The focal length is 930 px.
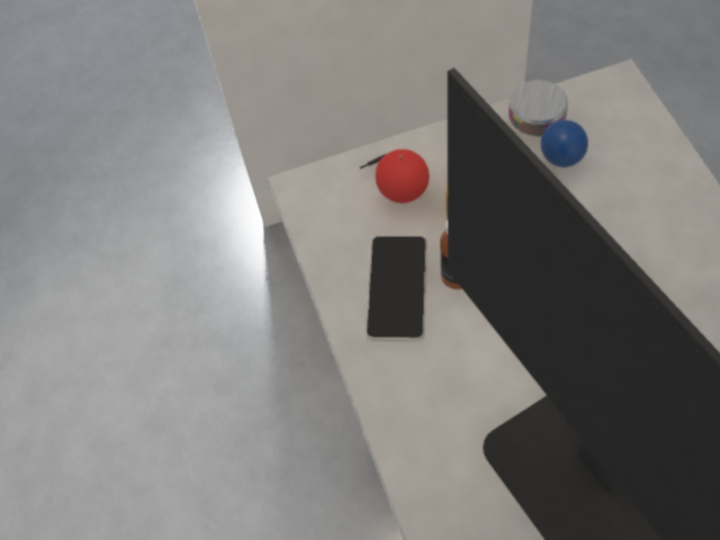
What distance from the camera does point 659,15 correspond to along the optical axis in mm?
2287

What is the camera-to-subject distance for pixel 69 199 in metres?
2.134

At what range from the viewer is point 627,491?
0.973 m

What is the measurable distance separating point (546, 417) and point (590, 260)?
39.0cm

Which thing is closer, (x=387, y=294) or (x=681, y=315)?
(x=681, y=315)

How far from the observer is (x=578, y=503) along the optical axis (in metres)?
1.061

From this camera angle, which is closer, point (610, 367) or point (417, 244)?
point (610, 367)

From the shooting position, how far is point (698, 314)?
1183 millimetres

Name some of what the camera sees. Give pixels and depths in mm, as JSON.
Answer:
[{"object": "can", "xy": [537, 106], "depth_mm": 1338}, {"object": "phone", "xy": [397, 288], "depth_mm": 1230}, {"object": "ball", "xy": [564, 143], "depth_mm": 1268}, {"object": "monitor", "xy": [614, 372], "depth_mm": 848}]

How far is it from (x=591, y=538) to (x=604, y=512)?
0.035 meters

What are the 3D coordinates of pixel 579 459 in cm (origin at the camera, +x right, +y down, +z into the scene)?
(25.9, 22.3, 108.8)

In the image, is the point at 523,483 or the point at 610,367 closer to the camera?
the point at 610,367

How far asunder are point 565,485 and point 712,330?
0.290 m

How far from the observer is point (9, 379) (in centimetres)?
190.8

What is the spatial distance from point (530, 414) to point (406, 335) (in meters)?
0.187

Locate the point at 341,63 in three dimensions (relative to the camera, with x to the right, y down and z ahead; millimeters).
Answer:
(-34, -381, 1720)

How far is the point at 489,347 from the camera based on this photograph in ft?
3.885

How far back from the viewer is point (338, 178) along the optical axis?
4.406ft
